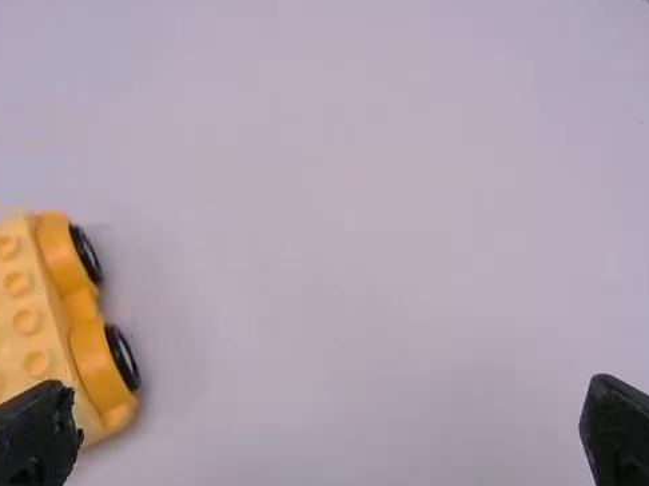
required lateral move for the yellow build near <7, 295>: left
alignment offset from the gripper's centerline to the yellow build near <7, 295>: left by 4.3 inches / down by 1.2 inches
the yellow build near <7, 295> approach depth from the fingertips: 3.1 inches
